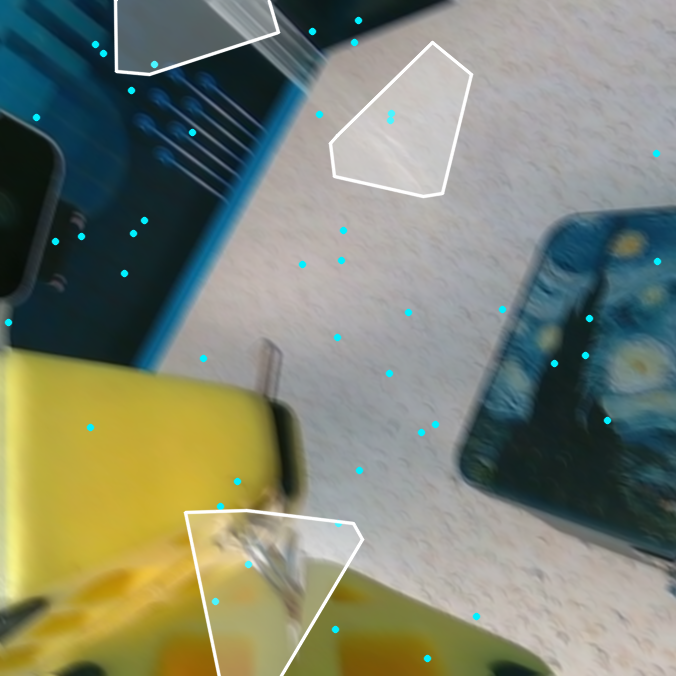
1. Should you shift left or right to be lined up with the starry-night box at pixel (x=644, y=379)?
right
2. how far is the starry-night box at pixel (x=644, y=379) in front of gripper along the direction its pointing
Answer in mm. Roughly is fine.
126 millimeters
